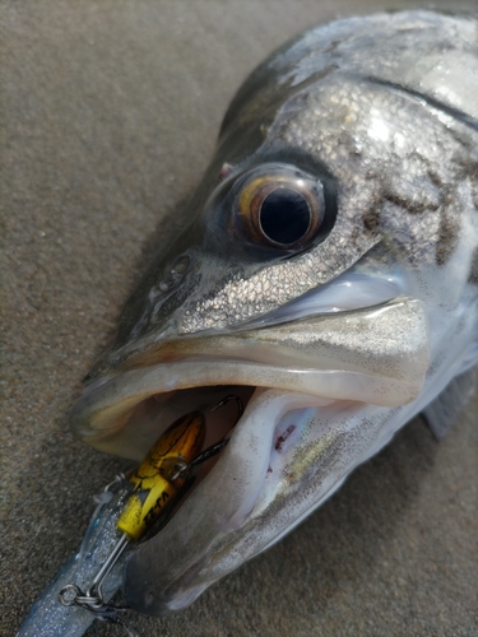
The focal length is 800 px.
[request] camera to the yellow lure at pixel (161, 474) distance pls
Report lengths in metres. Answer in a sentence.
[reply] That's 0.147 m.
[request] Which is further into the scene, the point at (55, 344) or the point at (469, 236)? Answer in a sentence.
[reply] I think the point at (55, 344).
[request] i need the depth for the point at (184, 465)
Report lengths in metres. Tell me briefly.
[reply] Somewhere near 0.146 m.
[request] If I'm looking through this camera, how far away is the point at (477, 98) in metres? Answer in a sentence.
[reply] I'd say 0.161 m.
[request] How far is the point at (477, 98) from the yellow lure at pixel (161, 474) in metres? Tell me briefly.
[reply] 0.096 m or so.
